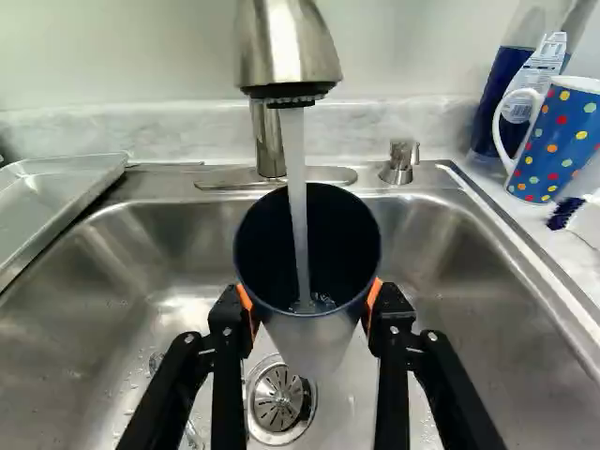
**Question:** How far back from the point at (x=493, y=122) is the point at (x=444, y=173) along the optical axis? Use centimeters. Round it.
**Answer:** 5 centimetres

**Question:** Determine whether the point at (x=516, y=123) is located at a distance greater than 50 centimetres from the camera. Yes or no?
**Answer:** No

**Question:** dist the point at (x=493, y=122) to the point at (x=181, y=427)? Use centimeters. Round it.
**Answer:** 43 centimetres

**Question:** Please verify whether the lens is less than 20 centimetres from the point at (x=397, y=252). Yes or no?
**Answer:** No

